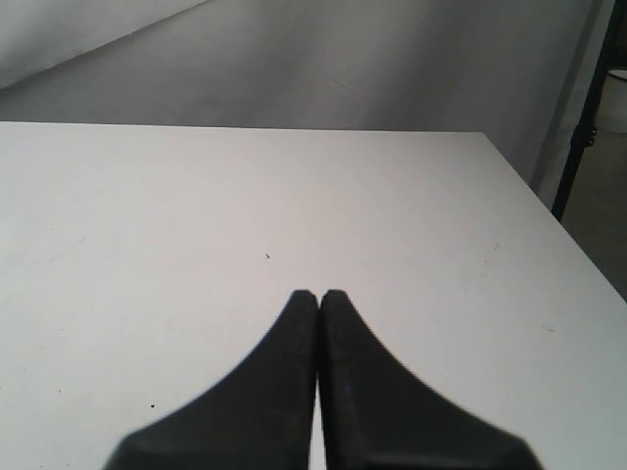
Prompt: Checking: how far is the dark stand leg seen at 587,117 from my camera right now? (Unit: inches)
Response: The dark stand leg seen at 587,117 sits about 32.7 inches away.

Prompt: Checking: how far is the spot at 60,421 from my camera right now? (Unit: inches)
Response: The spot at 60,421 sits about 11.4 inches away.

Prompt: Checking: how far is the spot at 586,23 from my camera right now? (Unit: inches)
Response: The spot at 586,23 sits about 32.4 inches away.

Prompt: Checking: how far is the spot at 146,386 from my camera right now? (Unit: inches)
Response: The spot at 146,386 sits about 12.3 inches away.

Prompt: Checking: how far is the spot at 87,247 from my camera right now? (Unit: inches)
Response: The spot at 87,247 sits about 16.8 inches away.

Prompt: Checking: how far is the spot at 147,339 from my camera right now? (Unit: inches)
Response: The spot at 147,339 sits about 13.6 inches away.

